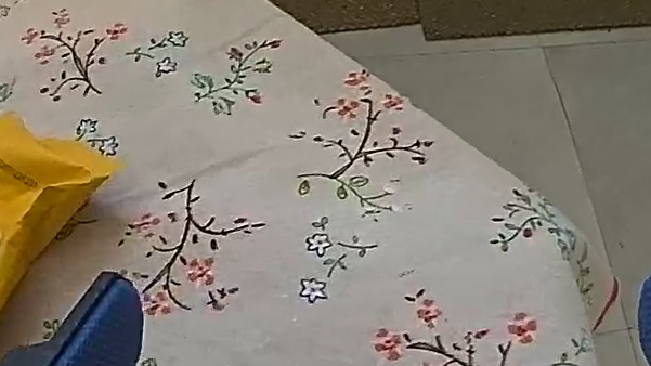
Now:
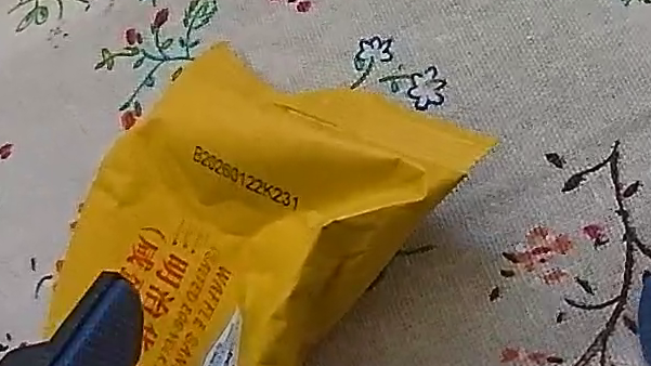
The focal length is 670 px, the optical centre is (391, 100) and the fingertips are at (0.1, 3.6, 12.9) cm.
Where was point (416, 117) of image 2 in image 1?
[93, 151]
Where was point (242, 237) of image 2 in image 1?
[6, 201]
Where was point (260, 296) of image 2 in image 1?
[10, 226]
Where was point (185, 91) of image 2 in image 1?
out of view
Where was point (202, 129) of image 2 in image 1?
out of view
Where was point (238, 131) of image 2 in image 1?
[14, 150]
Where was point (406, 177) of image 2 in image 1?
[81, 172]
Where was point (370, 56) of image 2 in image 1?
[84, 128]
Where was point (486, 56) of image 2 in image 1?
[138, 133]
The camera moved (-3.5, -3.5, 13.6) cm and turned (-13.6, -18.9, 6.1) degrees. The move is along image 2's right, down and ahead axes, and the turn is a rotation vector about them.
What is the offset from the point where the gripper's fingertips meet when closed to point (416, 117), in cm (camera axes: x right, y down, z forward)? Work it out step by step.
Same point in image 1: (93, 151)
Lens distortion: too large to triangulate
Depth: about 12.2 cm
Right of the camera = (x - centre x) * depth / focal length = (416 - 391) * 12.2 / 670 = 0.5 cm
Down from the camera = (y - centre y) * depth / focal length = (117 - 100) * 12.2 / 670 = 0.3 cm
Offset = (right, down, depth) - fingertips = (0.5, 0.3, 12.2) - (0.1, 3.6, 12.9) = (0.4, -3.3, -0.7) cm
If I closed now, would that point be between the fingertips? no
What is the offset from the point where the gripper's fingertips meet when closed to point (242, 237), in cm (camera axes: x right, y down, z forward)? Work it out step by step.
Same point in image 1: (6, 201)
Lens distortion: too large to triangulate
Depth: about 12.5 cm
Right of the camera = (x - centre x) * depth / focal length = (242 - 391) * 12.5 / 670 = -2.8 cm
Down from the camera = (y - centre y) * depth / focal length = (237 - 100) * 12.5 / 670 = 2.6 cm
Offset = (right, down, depth) - fingertips = (-2.8, 2.6, 12.5) - (0.1, 3.6, 12.9) = (-2.9, -1.0, -0.4) cm
If I closed now, would that point be between the fingertips? maybe
